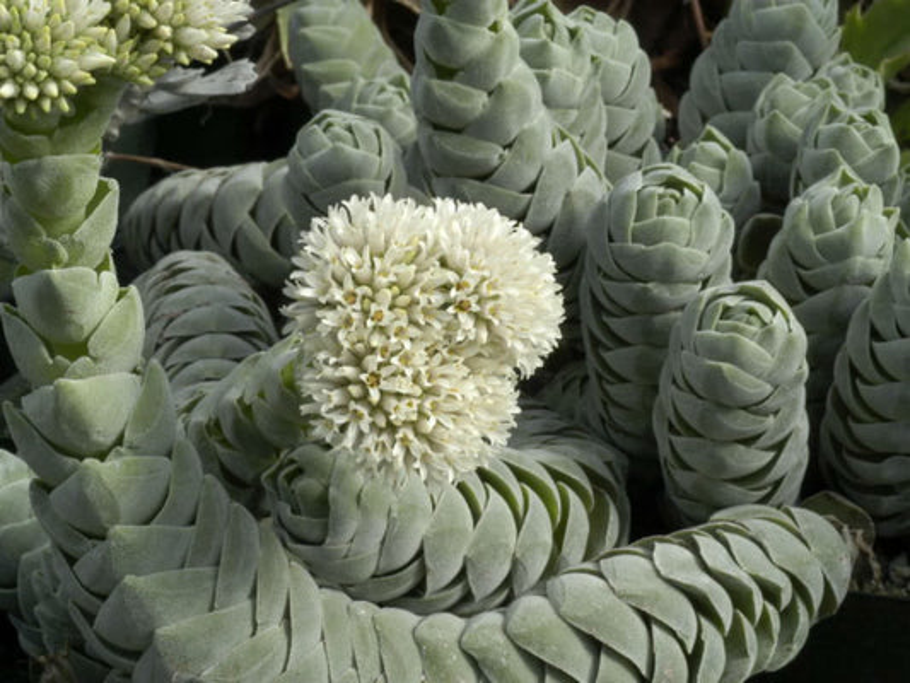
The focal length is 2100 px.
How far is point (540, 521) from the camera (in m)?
0.348
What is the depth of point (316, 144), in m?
0.391
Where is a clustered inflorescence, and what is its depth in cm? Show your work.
Pixel: (419, 330)
Endpoints: (395, 470), (443, 200)
Size in pixels = √((443 - 395)² + (470 - 200)²) = 274 px
Actual size ≈ 3.8 cm
Distance from the camera = focal length × actual size / size in pixels = 2100 × 3.8 / 274 = 29.1 cm
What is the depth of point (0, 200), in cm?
30.9
